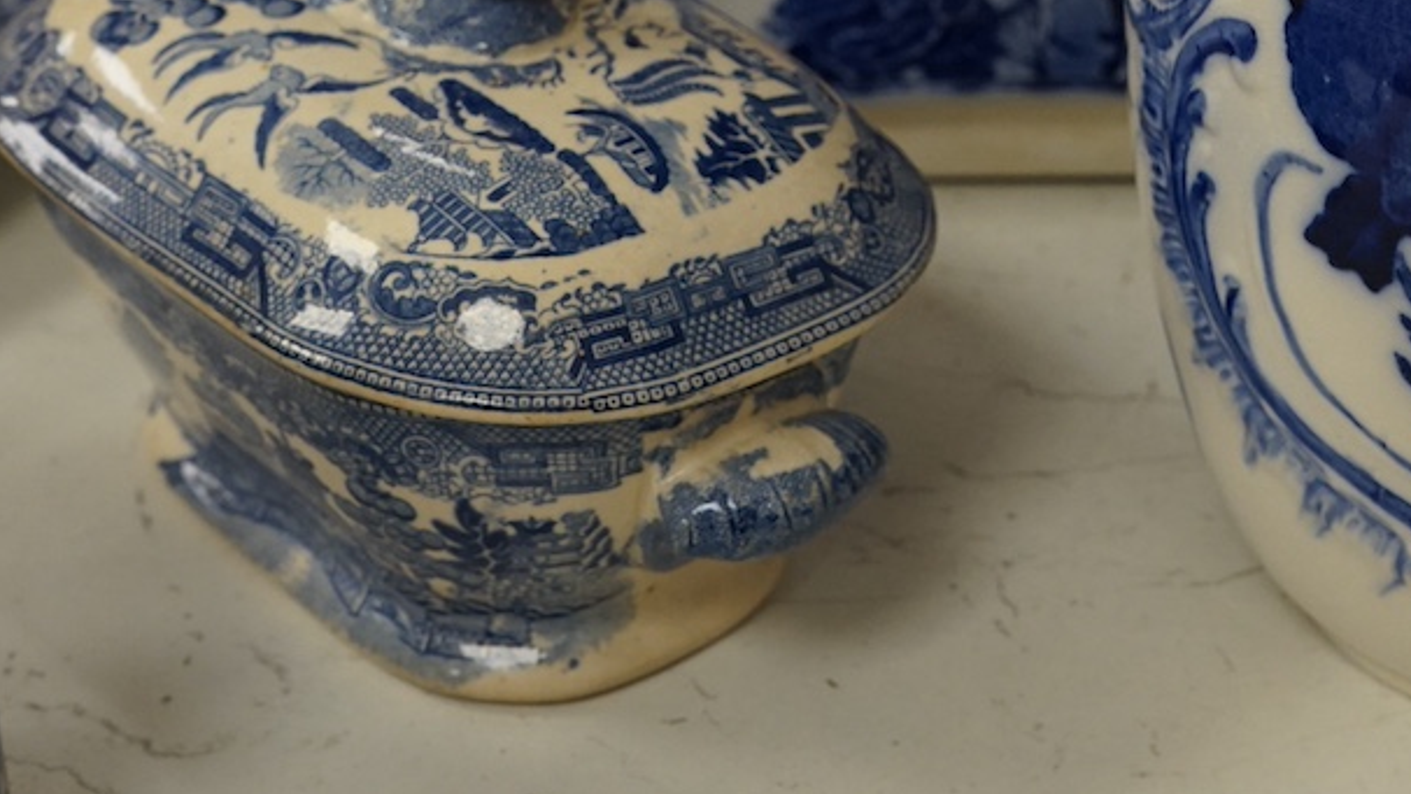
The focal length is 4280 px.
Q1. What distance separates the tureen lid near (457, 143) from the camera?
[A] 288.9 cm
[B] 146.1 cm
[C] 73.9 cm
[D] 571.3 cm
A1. [C] 73.9 cm

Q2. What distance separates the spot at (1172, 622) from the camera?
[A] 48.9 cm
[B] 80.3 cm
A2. [B] 80.3 cm

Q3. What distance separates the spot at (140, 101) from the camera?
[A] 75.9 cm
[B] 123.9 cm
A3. [A] 75.9 cm

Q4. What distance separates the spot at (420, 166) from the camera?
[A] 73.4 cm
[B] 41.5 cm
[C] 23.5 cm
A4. [A] 73.4 cm

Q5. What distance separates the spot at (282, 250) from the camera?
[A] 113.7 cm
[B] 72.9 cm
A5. [B] 72.9 cm

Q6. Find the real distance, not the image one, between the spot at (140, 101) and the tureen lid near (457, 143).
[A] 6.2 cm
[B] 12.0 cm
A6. [A] 6.2 cm

